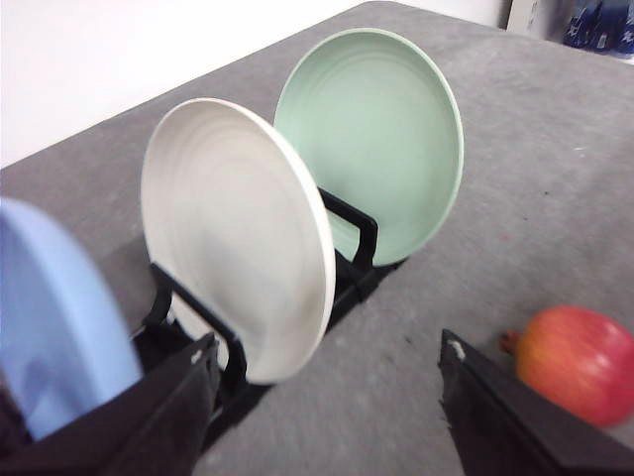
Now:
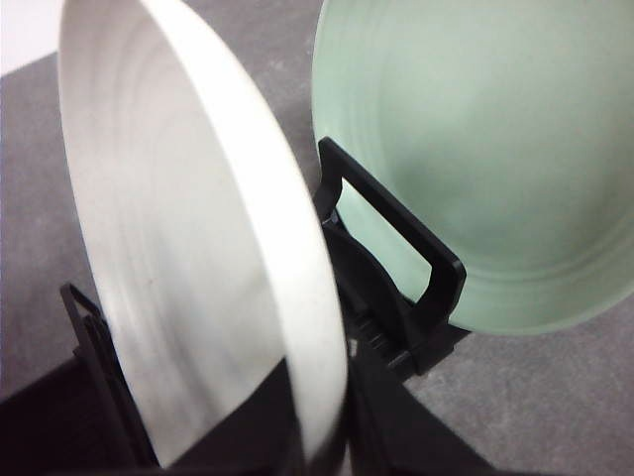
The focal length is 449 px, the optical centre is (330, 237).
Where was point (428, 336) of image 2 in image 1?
[363, 273]
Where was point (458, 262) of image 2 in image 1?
[373, 221]
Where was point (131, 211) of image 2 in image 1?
[181, 224]
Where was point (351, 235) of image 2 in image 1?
hidden
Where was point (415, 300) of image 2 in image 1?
[353, 257]
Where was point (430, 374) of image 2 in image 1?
[367, 300]
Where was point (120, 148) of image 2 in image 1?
[182, 184]
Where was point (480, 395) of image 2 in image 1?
[397, 305]
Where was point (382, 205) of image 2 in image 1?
[329, 203]
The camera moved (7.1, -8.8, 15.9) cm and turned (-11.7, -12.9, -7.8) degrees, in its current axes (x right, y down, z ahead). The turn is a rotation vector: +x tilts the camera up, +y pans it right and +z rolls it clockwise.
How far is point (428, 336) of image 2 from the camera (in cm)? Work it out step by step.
Match in image 1: (363, 273)
Lens distortion: small
With the camera's turn undone = (363, 273) rotated by (11.7, 12.9, 7.8) degrees = (469, 192)
Disparity in y = 192 − 336 = -144 px
Pixels from centre = 192 − 237 = -45 px
Depth = (focal length × move down − pixels from centre × move ahead) / disparity = (449 × (-8.8) − (-45) × 15.9) / (-144) = (-3951.2 − (-715.5)) / (-144) = -3235.7 / (-144) = 22.5 cm
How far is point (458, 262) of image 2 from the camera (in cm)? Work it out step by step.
Match in image 1: (373, 221)
Lens distortion: small
With the camera's turn undone = (373, 221) rotated by (11.7, 12.9, 7.8) degrees = (490, 138)
Disparity in y = 138 − 262 = -124 px
Pixels from centre = 138 − 237 = -99 px
Depth = (focal length × move down − pixels from centre × move ahead) / disparity = (449 × (-8.8) − (-99) × 15.9) / (-124) = (-3951.2 − (-1574.1)) / (-124) = -2377.1 / (-124) = 19.2 cm
